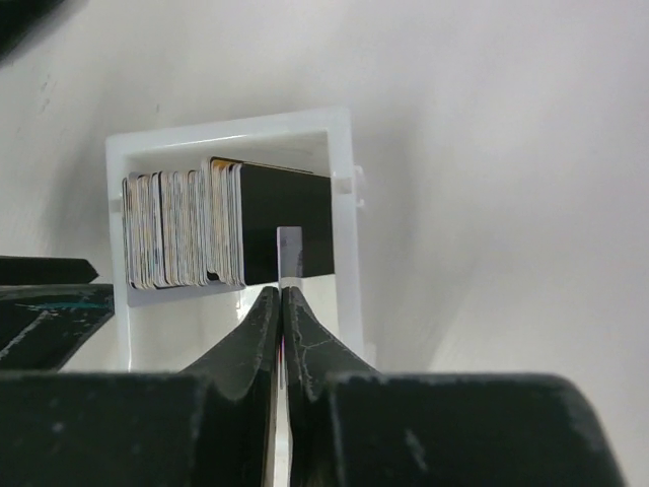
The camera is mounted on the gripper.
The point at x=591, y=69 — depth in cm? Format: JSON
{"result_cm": 24.7}

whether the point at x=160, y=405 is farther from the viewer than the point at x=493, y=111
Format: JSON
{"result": false}

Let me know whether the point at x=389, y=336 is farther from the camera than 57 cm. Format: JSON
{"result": false}

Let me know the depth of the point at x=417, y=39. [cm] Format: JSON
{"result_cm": 25.9}

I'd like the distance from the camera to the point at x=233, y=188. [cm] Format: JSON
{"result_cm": 18.2}

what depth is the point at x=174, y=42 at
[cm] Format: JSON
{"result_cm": 28.1}

